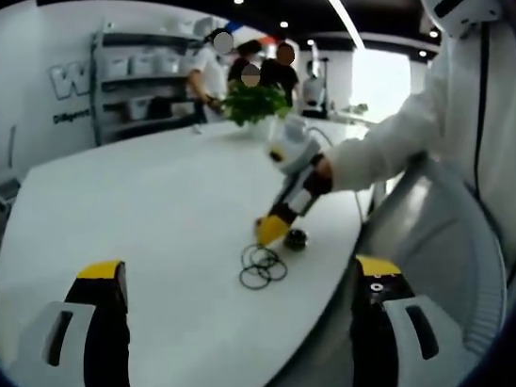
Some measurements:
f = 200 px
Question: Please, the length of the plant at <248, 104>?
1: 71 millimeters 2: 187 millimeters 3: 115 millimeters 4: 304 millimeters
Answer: 4

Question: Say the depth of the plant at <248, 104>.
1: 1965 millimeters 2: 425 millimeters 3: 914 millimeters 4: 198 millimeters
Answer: 3

